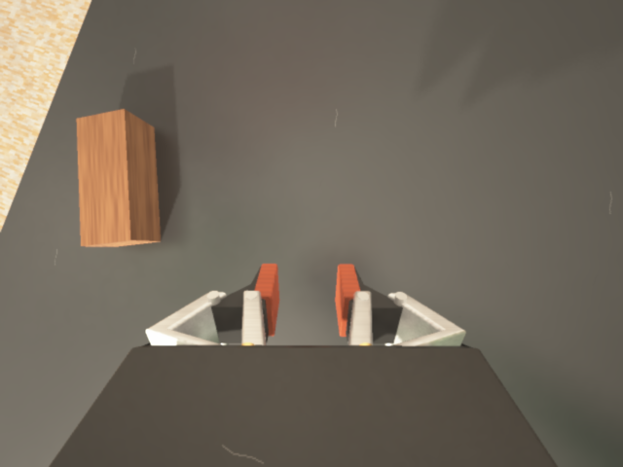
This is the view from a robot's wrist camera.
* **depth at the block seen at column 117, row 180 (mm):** 217
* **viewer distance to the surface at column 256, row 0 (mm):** 246
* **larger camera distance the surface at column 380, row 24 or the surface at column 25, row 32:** surface at column 25, row 32
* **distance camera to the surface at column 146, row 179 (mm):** 237
